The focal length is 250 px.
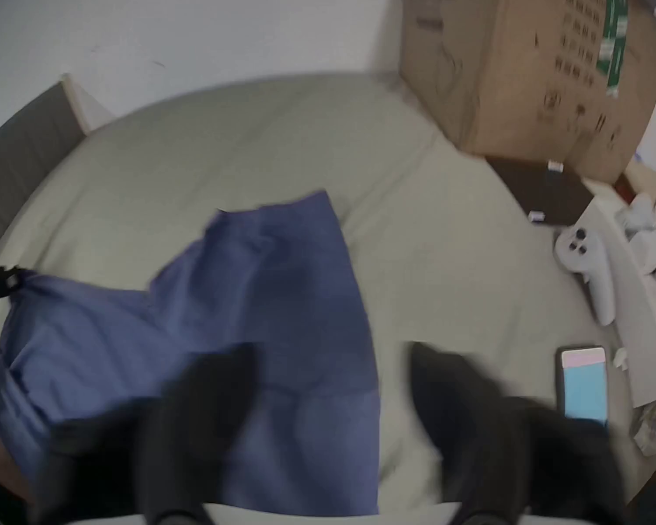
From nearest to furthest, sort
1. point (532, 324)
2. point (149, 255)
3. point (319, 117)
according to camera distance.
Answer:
point (532, 324)
point (149, 255)
point (319, 117)

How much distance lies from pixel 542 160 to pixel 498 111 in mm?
153

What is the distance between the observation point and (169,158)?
0.375m

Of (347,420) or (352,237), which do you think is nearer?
(347,420)

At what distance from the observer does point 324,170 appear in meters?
0.314

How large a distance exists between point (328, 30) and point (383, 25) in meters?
0.190

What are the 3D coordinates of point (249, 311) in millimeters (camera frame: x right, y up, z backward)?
(-68, -43, -208)

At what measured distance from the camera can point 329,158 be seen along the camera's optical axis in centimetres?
33.1

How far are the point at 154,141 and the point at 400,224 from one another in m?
0.560

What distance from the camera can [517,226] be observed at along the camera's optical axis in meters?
0.248

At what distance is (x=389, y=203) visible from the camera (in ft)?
0.900

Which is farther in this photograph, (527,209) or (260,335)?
(527,209)

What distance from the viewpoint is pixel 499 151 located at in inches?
13.25

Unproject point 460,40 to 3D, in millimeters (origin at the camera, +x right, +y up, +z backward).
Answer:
(255, 414, -294)

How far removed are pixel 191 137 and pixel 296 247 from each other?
1.256 feet

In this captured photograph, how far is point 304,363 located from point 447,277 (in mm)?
150

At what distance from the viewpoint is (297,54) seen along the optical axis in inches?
26.30

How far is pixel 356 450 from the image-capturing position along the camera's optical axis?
14.4 centimetres

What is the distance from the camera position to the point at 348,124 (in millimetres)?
392

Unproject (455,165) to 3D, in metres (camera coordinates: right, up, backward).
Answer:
(0.190, 0.140, -0.318)

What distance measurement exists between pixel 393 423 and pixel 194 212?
30.8cm

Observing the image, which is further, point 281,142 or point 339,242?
point 281,142

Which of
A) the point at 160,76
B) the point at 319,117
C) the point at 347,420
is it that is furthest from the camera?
the point at 160,76
